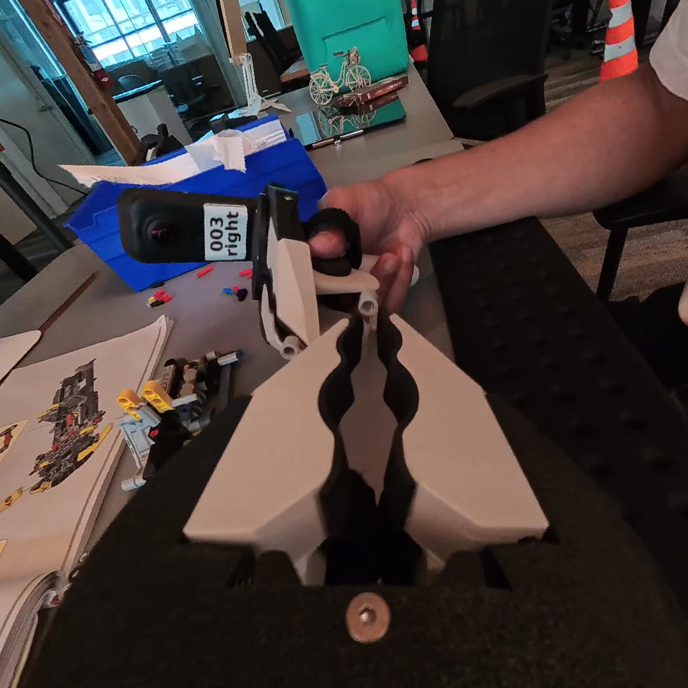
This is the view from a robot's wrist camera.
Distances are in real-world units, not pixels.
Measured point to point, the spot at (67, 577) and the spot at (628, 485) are 12 in apart.
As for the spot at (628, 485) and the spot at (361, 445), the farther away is the spot at (361, 445).
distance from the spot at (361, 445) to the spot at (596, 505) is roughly 7 in
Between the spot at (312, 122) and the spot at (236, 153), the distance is 28 in.
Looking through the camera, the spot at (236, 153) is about 16 in away.
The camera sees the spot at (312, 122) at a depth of 40 in.
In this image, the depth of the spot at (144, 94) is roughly 178 in.
